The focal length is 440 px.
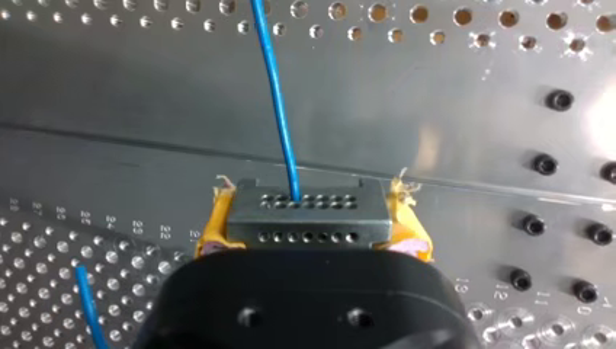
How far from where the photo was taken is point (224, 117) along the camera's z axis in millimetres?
255

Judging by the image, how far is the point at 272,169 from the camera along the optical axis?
0.255m

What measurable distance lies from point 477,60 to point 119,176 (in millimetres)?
224

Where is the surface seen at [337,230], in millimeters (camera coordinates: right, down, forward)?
(7, 11, 110)

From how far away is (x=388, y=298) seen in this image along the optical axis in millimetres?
77

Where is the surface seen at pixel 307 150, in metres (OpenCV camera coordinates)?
(-0.002, -0.021, 0.259)

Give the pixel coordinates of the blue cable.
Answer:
(281, 109)

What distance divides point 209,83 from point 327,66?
68 millimetres

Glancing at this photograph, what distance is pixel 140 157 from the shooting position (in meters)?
0.276

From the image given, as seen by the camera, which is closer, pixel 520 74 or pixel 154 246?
pixel 520 74

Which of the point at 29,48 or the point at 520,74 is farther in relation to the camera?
the point at 29,48

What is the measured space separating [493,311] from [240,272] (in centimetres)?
21.6

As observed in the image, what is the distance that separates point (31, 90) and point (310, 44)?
0.621 feet

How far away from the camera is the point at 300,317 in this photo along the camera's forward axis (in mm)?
73

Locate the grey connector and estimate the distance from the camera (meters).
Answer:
(305, 221), 0.110 meters

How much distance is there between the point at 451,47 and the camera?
22.9cm

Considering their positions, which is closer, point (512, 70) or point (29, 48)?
point (512, 70)

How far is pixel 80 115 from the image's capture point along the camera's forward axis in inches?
11.08

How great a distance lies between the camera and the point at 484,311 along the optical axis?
25.6 cm
